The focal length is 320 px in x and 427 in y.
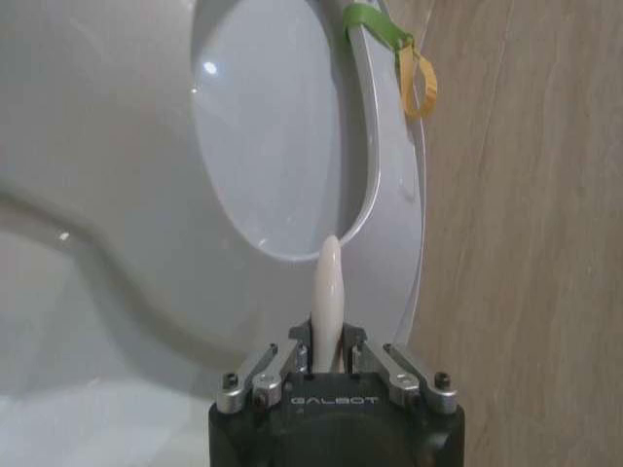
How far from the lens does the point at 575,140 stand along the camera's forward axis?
55.4 cm

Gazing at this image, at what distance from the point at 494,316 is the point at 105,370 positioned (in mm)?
578

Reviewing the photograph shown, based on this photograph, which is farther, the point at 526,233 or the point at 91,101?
the point at 526,233

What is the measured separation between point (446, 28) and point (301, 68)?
0.746m

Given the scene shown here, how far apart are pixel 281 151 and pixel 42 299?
0.701ft

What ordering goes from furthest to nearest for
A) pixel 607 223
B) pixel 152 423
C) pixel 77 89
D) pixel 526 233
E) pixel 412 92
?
pixel 526 233 > pixel 607 223 > pixel 412 92 > pixel 152 423 > pixel 77 89

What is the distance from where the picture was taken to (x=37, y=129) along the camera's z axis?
6.76 inches

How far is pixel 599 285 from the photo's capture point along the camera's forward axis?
1.524ft

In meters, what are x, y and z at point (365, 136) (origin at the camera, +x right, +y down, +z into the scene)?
(0.059, -0.087, 0.364)

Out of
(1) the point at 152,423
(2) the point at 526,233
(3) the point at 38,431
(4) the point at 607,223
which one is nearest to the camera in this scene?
(3) the point at 38,431

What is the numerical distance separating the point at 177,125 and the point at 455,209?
634mm

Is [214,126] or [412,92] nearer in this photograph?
[214,126]

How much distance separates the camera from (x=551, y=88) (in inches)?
24.40

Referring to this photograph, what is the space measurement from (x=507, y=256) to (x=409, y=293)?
1.131ft

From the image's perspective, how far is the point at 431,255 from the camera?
2.293ft

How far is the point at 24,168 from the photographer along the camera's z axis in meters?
0.178

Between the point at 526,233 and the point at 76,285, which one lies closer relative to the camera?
the point at 76,285

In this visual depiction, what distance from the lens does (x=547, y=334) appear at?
0.491 meters

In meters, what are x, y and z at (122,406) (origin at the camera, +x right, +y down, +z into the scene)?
(-0.144, 0.095, 0.235)

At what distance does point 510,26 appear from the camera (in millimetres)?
748

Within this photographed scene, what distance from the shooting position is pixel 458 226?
671 millimetres

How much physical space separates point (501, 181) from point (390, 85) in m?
0.382

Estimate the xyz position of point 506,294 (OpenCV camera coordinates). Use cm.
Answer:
(34.2, 7.6, 55.5)
